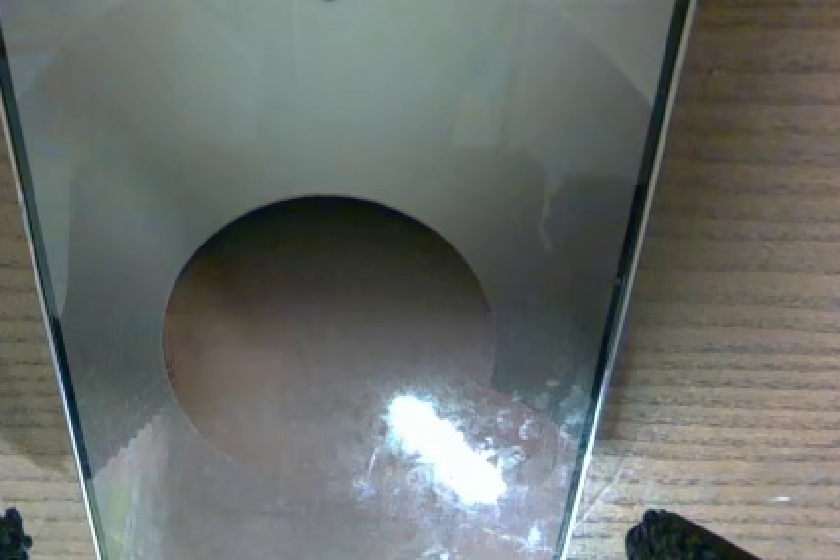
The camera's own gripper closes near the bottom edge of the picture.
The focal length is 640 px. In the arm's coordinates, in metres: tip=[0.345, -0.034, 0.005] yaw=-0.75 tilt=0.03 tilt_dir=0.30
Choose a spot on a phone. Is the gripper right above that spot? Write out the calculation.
Phone: pixel (336, 148)
Spot straight below the gripper: (320, 508)
Offset right in the picture ≈ 0.001 m
Offset up in the picture ≈ 0.056 m
Picture right, in the arm's axes = (cos(yaw), sin(yaw)) = (cos(-0.75), sin(-0.75)) = (0.732, -0.682)
Picture up, in the arm's axes = (-sin(yaw), cos(yaw)) = (0.682, 0.732)
Move = offset right × picture right + offset up × picture up = 0.001 × (0.732, -0.682) + 0.056 × (0.682, 0.732) = (0.039, 0.040) m
Target = tip + move = (0.345, -0.034) + (0.039, 0.040) = (0.384, 0.006) m
Length of the move = √(0.039² + 0.040²) = 0.056 m
Lined up (within 0.02 m)? 0.056 ≥ 0.02, so no
